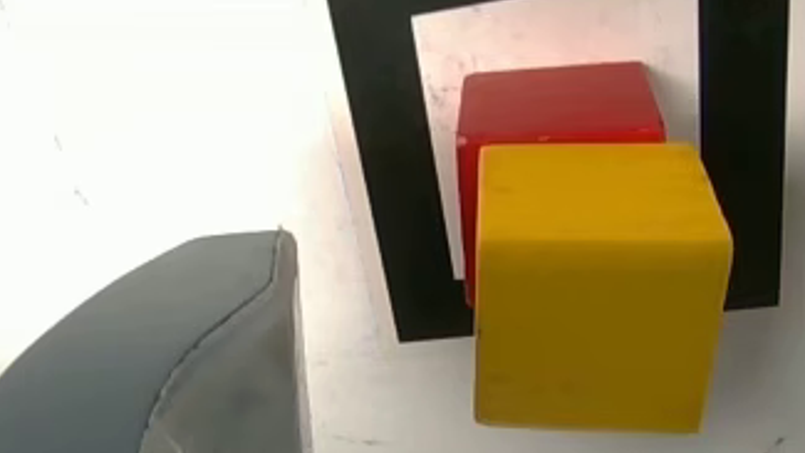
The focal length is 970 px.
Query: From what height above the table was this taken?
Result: approx. 22.4 cm
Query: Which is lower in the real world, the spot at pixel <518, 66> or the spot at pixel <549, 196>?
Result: the spot at pixel <518, 66>
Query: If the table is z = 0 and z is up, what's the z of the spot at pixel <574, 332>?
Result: approx. 8.1 cm
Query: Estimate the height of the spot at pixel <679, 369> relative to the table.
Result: approx. 8.0 cm
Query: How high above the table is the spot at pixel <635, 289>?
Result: approx. 8.1 cm
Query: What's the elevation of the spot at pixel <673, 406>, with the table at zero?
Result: approx. 8.0 cm
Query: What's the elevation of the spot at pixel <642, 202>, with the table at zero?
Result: approx. 6.7 cm
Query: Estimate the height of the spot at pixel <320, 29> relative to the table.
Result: approx. 0.0 cm
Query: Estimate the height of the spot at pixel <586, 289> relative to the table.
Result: approx. 8.0 cm
